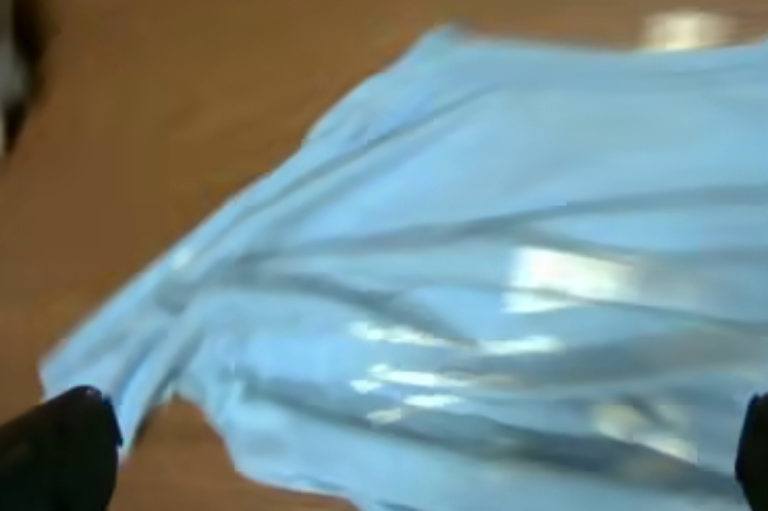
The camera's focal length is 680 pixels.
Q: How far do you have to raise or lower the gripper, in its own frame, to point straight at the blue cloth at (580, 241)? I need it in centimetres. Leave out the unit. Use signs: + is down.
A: 10.4
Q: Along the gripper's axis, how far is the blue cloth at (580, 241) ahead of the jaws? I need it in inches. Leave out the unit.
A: 9.1
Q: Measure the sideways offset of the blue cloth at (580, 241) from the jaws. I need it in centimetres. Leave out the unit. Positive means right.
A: 7.7
